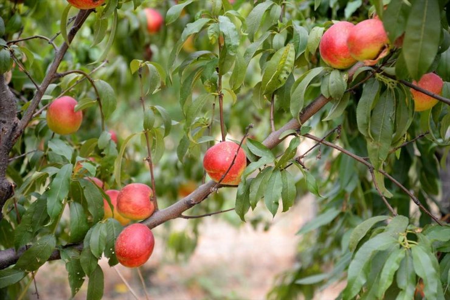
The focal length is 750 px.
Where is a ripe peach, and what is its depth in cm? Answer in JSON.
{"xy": [337, 46], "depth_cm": 105.8}
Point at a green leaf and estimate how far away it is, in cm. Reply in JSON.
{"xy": [381, 129], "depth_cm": 106.9}
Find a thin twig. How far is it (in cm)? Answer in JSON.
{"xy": [148, 143], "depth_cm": 118.9}
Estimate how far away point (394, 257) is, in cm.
94.9
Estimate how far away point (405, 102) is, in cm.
107.9
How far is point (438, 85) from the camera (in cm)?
110.8
